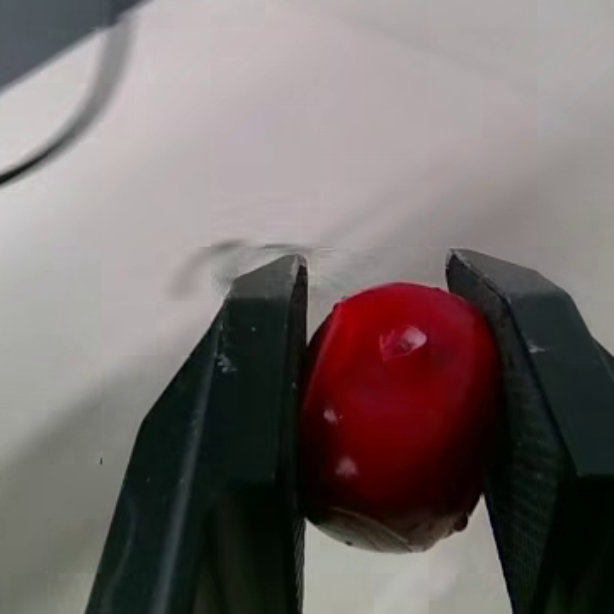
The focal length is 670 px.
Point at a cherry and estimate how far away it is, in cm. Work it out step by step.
Location: (392, 410)
Endpoints: (379, 549), (417, 285)
Apparent span = √((417 − 379)² + (549 − 285)²) = 267 px
Real span ≈ 2.9 cm
Depth = focal length × real span / apparent span = 670 × 2.9 / 267 = 7.3 cm
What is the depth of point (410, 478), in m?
0.067
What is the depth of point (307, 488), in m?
0.070
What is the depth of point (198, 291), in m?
0.348
